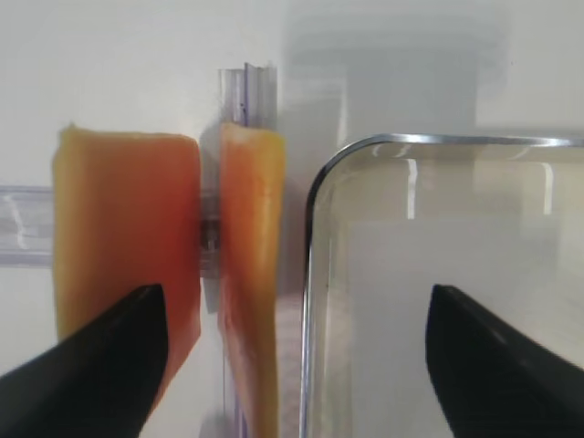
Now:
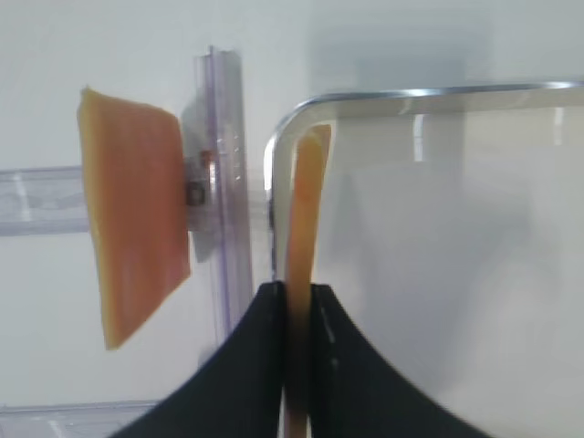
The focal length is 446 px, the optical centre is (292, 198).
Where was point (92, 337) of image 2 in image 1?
hidden
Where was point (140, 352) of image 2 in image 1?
hidden
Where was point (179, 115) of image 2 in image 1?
[198, 137]
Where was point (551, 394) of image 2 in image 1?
out of view
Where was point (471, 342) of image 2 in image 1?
hidden
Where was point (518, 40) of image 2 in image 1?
out of view
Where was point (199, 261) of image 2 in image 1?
[210, 312]
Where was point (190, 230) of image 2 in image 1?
[202, 276]
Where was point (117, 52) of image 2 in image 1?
[125, 55]
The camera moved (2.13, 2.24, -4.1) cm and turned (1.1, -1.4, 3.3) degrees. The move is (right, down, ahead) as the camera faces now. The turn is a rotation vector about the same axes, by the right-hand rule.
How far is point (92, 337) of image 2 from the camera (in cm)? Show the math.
In image 1: hidden, so can't triangulate
Depth by eye ~ 25.4 cm
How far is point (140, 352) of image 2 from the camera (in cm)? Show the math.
In image 1: hidden, so can't triangulate
Depth by eye ~ 25.5 cm
